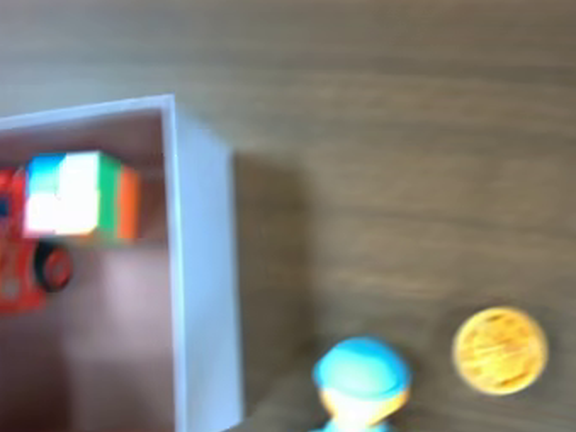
To grasp the yellow disc near (498, 346), the gripper must open about 5.5 centimetres.
The distance from the camera to the yellow disc near (498, 346) is 32.9 centimetres.
